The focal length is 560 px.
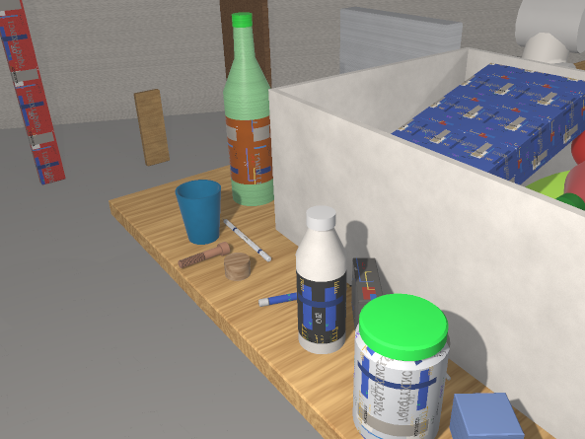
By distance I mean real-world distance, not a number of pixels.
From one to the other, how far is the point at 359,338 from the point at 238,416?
4.054 ft

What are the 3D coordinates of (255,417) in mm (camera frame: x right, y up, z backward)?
(-107, -567, -1596)

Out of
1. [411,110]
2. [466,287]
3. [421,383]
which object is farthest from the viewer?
[411,110]

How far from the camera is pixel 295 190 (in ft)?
2.535

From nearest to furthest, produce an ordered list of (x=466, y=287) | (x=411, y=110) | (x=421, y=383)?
(x=421, y=383) → (x=466, y=287) → (x=411, y=110)

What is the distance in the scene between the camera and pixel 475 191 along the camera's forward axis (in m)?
0.501

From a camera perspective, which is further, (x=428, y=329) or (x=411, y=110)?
(x=411, y=110)

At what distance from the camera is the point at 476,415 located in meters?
0.476

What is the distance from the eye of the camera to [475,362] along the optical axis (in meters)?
0.569

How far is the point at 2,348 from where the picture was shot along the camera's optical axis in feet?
6.194

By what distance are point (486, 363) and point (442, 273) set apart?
0.098 meters

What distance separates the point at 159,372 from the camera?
176.7 centimetres

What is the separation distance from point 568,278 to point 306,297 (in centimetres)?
25.1

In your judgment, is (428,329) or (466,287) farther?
(466,287)

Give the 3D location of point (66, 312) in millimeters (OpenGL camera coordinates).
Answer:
(-833, -341, -2052)

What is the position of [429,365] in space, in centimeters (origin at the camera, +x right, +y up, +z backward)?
(11.1, -11.8, -44.9)

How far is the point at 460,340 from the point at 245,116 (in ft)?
1.534

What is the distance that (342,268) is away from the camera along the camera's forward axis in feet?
1.875

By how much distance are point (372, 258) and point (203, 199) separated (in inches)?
10.38

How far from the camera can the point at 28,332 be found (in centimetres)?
195.6

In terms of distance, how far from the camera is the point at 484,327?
1.778ft

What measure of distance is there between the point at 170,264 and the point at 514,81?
53.8cm
